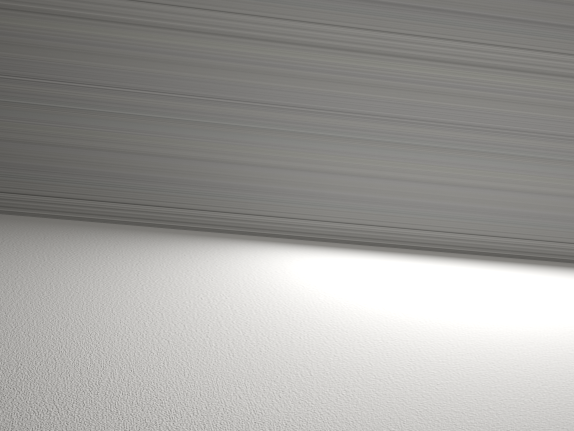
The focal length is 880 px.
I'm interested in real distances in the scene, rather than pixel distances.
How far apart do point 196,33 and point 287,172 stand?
733 millimetres

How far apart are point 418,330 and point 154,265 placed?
98cm

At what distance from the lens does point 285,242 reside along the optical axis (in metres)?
3.92

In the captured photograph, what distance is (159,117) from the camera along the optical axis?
375cm

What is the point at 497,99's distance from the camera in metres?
4.07

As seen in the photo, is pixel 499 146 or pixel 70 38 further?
pixel 499 146

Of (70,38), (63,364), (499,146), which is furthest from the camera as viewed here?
(499,146)

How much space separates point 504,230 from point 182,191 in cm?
151

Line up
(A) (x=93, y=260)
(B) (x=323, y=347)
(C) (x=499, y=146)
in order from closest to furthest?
(B) (x=323, y=347)
(A) (x=93, y=260)
(C) (x=499, y=146)

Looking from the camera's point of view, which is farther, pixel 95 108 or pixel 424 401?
pixel 95 108

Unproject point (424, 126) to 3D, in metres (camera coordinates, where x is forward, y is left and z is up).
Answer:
(4.02, -0.61, 0.40)

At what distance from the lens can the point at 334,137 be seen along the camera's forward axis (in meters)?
3.94

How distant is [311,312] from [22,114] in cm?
154

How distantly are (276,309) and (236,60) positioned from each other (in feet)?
4.20

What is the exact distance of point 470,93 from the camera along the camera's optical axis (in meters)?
4.03

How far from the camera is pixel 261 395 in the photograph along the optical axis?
7.38 feet

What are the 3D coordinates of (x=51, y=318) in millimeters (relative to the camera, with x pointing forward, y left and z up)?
(2556, 687, -301)

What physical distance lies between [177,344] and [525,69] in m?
2.32

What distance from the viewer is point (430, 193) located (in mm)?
4096

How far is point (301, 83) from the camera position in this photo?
12.6 feet

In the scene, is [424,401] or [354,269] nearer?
[424,401]

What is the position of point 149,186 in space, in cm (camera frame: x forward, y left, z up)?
(381, 60, 13)

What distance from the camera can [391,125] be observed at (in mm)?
3984
